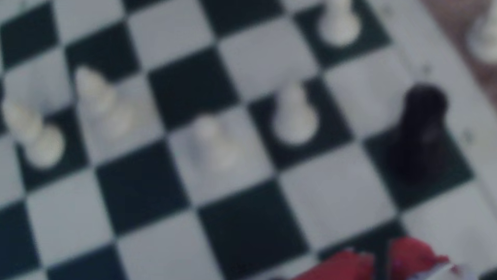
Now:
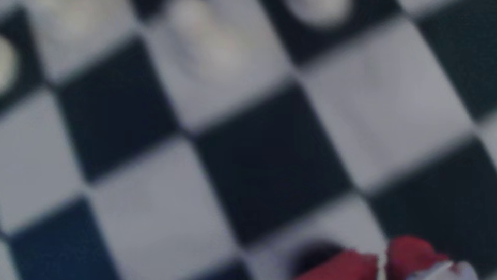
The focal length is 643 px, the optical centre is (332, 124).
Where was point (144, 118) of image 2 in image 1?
[162, 194]
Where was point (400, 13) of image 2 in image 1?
[353, 139]
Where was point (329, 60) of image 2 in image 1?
[299, 166]
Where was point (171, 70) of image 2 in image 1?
[186, 164]
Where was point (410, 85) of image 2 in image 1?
[354, 186]
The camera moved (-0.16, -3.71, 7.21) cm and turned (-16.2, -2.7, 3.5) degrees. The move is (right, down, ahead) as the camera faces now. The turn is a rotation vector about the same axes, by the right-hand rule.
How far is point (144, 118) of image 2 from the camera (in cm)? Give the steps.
Same point in image 1: (162, 194)
Lens distortion: too large to triangulate
Depth by eye ≈ 18.1 cm
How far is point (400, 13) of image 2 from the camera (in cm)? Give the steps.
Same point in image 1: (353, 139)
Lens distortion: small
Without the rotation = (353, 139) rotated by (16.2, 2.7, -3.5) degrees = (380, -49)
Disparity in y = -49 − 13 = -62 px
Pixels from centre = -49 − 124 = -173 px
Depth = (focal length × move down − pixels from centre × move ahead) ÷ disparity = (643 × (-3.71) − (-173) × 7.21) ÷ (-62) = (-2385.53 − (-1247.33)) ÷ (-62) = -1138.2 ÷ (-62) = 18.4 cm
